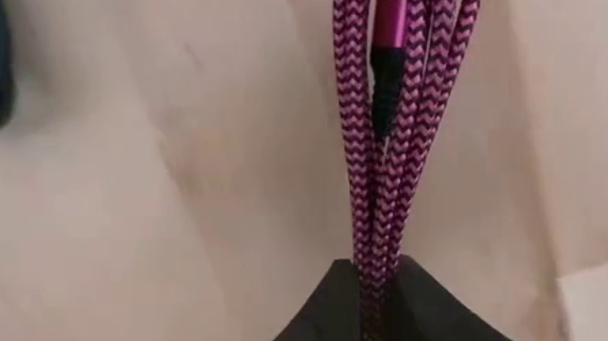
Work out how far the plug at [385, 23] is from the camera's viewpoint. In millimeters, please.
Roughly 89 millimeters.

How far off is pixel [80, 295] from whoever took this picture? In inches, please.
Roughly 5 inches.

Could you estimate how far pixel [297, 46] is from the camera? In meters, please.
Roughly 0.11 meters.

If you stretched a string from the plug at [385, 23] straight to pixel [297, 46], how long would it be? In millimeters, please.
Roughly 30 millimeters.

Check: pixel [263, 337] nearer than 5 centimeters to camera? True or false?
False.

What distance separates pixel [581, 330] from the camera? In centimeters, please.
Roughly 12 centimeters.

